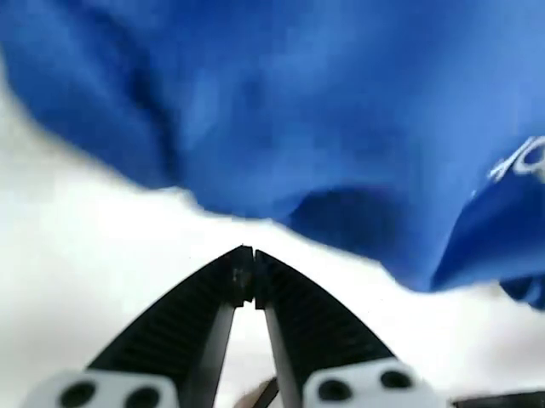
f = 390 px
Prompt: How far is the blue shirt located at x=324, y=111 from where the picture was taken, in millimeters? Return JSON.
Response: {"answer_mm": 129}

Prompt: how about pixel x=282, y=25, is it farther than 54 mm from the camera
Return JSON.
Response: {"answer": true}

Prompt: From the camera, how far is pixel x=455, y=110, in millimeters? Return JSON.
Response: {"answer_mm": 124}

